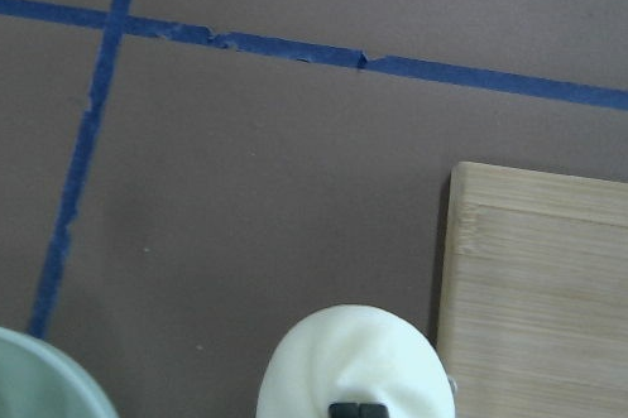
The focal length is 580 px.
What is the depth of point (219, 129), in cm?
28.8
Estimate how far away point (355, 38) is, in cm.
29.8
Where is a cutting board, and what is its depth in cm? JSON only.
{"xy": [585, 291], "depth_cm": 25.3}
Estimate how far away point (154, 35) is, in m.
0.300
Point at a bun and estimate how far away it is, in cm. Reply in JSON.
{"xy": [345, 364], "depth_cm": 17.5}
